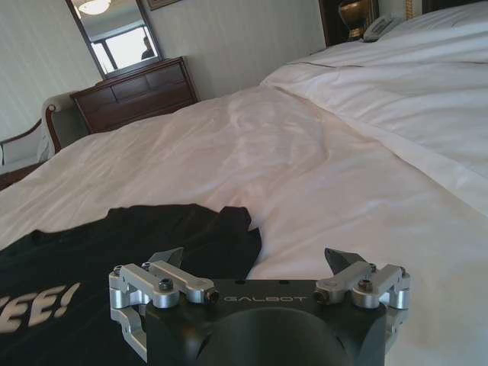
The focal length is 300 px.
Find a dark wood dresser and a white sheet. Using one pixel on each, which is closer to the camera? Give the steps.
Dark wood dresser: pixel (156, 89), depth ~ 296.5 cm
White sheet: pixel (319, 184), depth ~ 45.1 cm
Depths: 45.1 < 296.5
Answer: white sheet
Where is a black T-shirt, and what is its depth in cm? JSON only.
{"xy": [55, 304], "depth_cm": 39.9}
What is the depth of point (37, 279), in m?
0.46
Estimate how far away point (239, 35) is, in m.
3.27
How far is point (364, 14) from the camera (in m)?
2.09
